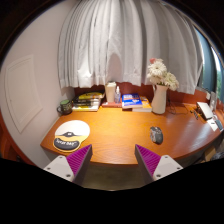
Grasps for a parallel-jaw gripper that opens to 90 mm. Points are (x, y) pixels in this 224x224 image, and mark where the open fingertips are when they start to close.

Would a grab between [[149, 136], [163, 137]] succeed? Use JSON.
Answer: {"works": true}

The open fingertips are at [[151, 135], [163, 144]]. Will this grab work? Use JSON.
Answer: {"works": false, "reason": "finger_hits_object"}

